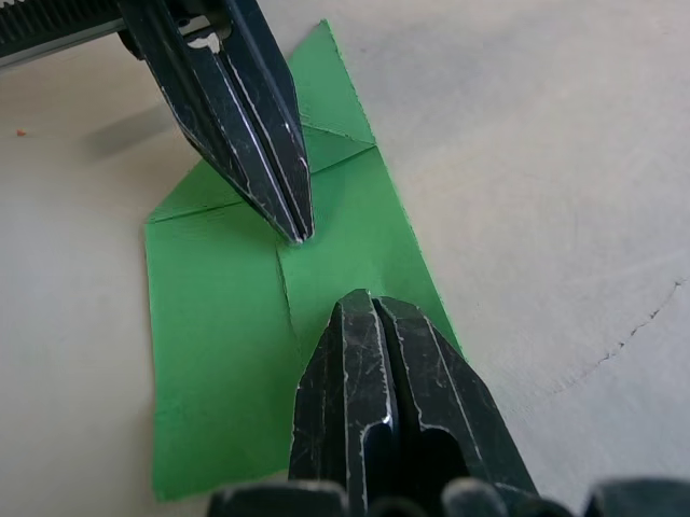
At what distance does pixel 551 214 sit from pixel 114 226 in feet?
0.410

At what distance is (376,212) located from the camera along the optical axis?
0.118 meters

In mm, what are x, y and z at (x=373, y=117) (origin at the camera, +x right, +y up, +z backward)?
(9, 43, -132)

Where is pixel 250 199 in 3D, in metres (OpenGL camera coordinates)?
(-0.023, 0.014, -0.104)

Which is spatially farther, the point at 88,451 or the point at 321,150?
the point at 321,150

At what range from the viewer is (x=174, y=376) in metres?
0.105

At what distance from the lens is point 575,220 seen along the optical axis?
0.108 meters

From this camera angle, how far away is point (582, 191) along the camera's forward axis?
0.365 ft

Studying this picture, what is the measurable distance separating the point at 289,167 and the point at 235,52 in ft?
0.104

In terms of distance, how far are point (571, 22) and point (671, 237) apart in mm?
80

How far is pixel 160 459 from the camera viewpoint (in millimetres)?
96

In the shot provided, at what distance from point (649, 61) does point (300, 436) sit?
145 mm

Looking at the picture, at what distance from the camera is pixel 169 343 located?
0.109 m

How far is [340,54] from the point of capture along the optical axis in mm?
146

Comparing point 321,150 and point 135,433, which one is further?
point 321,150

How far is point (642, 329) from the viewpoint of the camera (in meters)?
0.094

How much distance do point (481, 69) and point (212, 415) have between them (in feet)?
0.418

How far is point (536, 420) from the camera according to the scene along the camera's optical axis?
0.296 ft

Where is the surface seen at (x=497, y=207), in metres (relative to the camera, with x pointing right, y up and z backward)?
(0.041, 0.013, -0.113)

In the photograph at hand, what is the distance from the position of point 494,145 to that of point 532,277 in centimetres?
4.1
